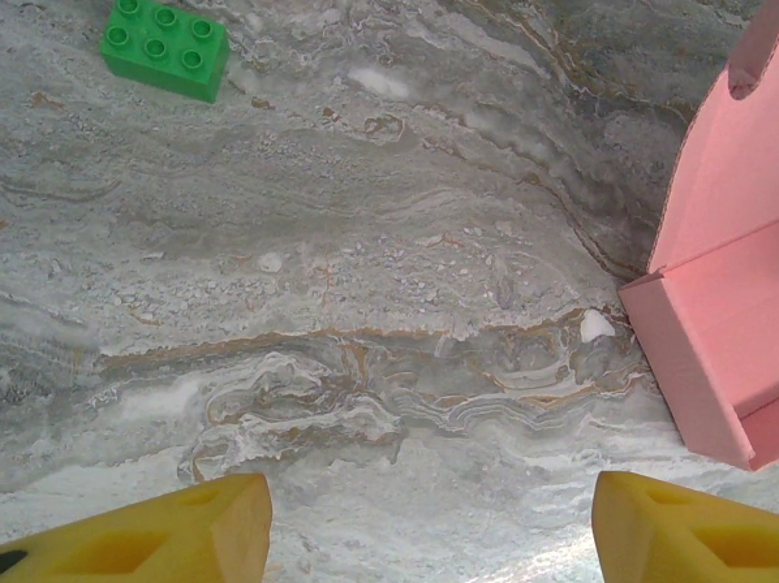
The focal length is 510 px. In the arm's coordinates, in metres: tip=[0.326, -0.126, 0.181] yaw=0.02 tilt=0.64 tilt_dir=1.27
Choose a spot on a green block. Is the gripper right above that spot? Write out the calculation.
Green block: at (166, 48)
Going straight down, the gripper lands at: (354, 432)
Gap right in the picture ≈ -0.093 m
Gap up in the picture ≈ 0.175 m
Picture right, in the arm's axes = (cos(yaw), sin(yaw)) = (cos(0.02), sin(0.02)) = (1.000, 0.020)
Picture up, in the arm's axes = (-sin(yaw), cos(yaw)) = (-0.020, 1.000)
Move = gap right * picture right + gap up * picture up = -0.093 * (1.000, 0.020) + 0.175 * (-0.020, 1.000) = (-0.097, 0.173) m
Target = tip + move = (0.326, -0.126) + (-0.097, 0.173) = (0.229, 0.047) m
Length of the move = sqrt((-0.097)^2 + 0.173^2) = 0.198 m
Lined up (within 0.02 m)? 0.198 >= 0.02, so no
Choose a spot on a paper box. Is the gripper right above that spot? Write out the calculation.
Paper box: at (731, 310)
Going straight down, the gripper lands at: (354, 432)
Gap right in the picture ≈ 0.227 m
Gap up in the picture ≈ 0.068 m
Picture right, in the arm's axes = (cos(yaw), sin(yaw)) = (cos(0.02), sin(0.02)) = (1.000, 0.020)
Picture up, in the arm's axes = (-sin(yaw), cos(yaw)) = (-0.020, 1.000)
Move = gap right * picture right + gap up * picture up = 0.227 * (1.000, 0.020) + 0.068 * (-0.020, 1.000) = (0.226, 0.073) m
Target = tip + move = (0.326, -0.126) + (0.226, 0.073) = (0.552, -0.053) m
Length of the move = sqrt(0.226^2 + 0.073^2) = 0.237 m
Lined up (within 0.02 m)? 0.237 >= 0.02, so no
